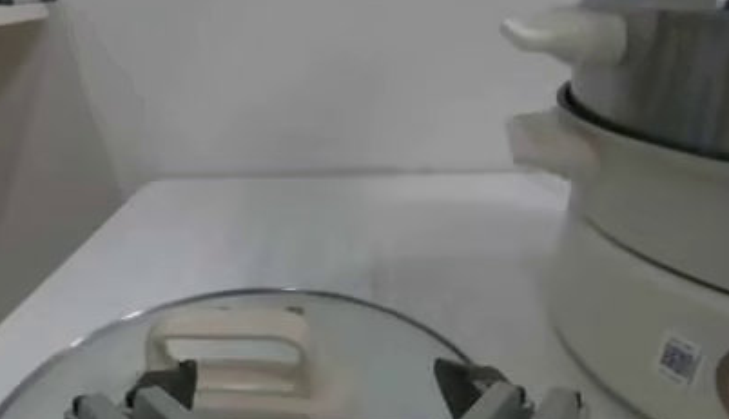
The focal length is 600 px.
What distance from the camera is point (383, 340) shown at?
385 mm

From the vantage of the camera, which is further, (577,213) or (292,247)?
(292,247)

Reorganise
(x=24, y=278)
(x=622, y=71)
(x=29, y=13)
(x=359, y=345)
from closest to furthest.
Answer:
(x=622, y=71)
(x=359, y=345)
(x=29, y=13)
(x=24, y=278)

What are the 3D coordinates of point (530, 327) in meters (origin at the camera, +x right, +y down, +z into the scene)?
(0.108, 0.078, 0.409)

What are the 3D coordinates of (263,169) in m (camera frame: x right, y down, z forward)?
(-0.121, -0.047, 0.701)

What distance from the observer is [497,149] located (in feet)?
2.265

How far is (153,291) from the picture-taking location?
450 mm

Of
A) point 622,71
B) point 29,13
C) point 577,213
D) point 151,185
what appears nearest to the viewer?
point 622,71

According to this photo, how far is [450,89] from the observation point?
26.22 inches

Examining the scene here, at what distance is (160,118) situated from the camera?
67.7 cm

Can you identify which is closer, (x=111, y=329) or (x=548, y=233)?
(x=111, y=329)

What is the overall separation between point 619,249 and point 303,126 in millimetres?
432

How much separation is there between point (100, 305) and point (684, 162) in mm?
381

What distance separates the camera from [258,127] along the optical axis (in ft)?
2.238

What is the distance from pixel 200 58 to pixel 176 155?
0.118 m

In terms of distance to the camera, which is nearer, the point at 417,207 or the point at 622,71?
the point at 622,71

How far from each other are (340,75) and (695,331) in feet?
1.516

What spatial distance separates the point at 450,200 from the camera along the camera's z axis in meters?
0.622

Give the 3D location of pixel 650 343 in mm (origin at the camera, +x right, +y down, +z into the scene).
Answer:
(135, 64, 301)

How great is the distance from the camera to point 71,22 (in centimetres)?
63.4

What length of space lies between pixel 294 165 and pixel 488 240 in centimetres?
26.3

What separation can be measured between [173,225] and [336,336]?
0.845ft

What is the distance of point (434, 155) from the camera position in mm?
694
